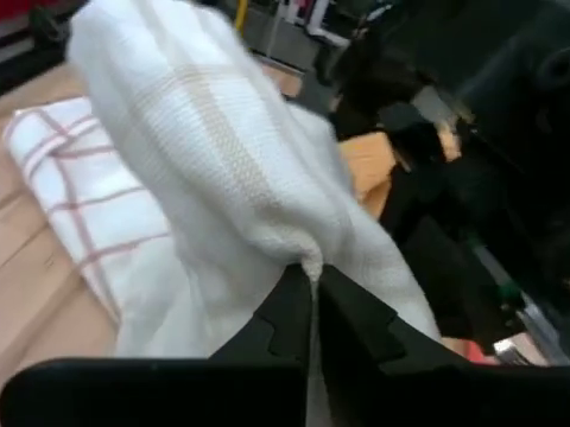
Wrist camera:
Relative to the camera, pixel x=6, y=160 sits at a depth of 0.324 m.
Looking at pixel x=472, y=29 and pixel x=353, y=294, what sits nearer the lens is pixel x=353, y=294.
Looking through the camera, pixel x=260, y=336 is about 0.064 m away.
